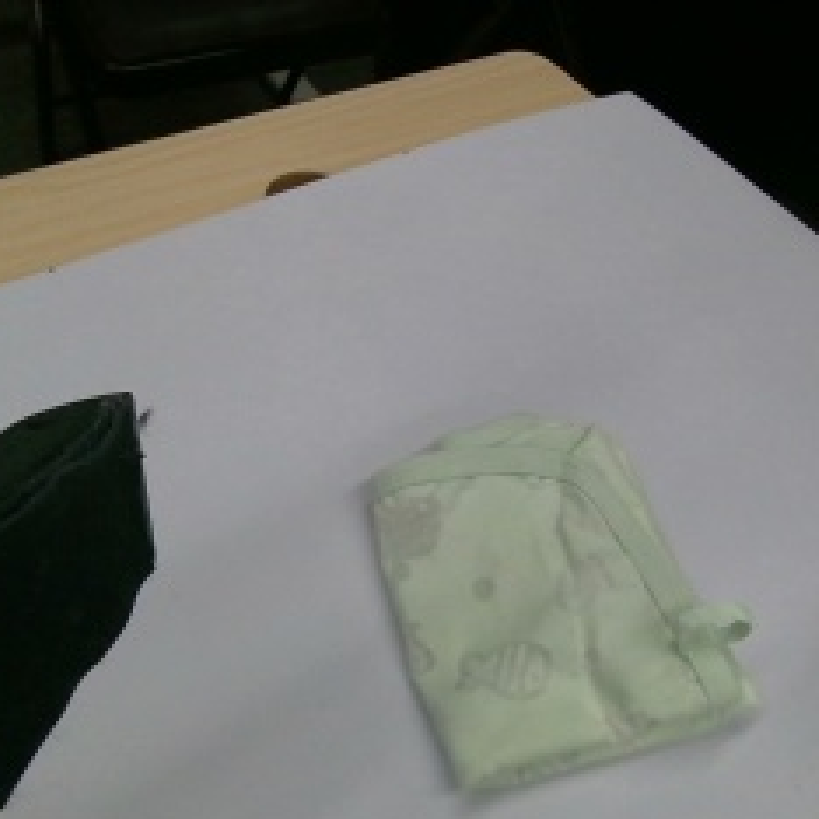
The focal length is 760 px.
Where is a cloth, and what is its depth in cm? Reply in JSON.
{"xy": [551, 607], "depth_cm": 27.3}
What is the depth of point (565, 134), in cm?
48.3
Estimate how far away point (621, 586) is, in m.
0.278
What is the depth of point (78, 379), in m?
0.311
